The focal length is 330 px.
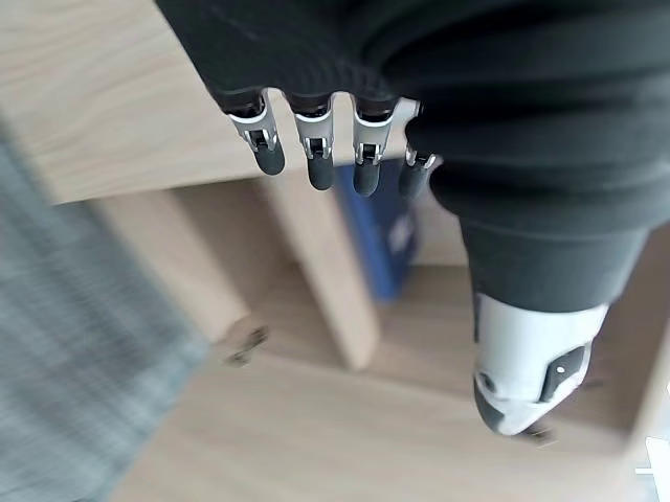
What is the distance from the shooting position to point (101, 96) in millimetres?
400

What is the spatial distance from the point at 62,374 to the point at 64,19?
1.794ft

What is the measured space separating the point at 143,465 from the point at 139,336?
249 millimetres

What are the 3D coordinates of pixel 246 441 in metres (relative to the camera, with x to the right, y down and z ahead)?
(-0.158, 0.285, 0.543)

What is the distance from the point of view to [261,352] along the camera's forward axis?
2.187 feet

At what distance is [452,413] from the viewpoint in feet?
1.548

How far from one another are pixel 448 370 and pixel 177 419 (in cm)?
50.4

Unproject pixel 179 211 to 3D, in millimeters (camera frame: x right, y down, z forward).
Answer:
(-338, -120, 685)

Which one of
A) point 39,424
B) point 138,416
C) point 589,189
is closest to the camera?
point 589,189

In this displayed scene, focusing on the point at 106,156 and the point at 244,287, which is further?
the point at 244,287

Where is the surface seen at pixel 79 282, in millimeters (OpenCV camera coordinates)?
(-477, 25, 597)

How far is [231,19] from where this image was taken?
2.53 inches

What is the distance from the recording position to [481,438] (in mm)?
439

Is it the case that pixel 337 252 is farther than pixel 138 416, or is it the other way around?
pixel 138 416

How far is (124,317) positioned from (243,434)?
0.346 m

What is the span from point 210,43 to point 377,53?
39 mm

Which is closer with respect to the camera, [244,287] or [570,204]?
[570,204]

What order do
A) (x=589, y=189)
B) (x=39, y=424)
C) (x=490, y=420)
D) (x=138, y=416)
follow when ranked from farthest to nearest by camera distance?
(x=138, y=416), (x=39, y=424), (x=490, y=420), (x=589, y=189)

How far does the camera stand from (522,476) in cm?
39.9

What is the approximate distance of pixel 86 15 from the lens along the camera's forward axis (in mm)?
337

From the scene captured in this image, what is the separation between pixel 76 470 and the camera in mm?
601

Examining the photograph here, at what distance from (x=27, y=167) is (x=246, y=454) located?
1.899ft

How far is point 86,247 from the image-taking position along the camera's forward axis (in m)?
0.605
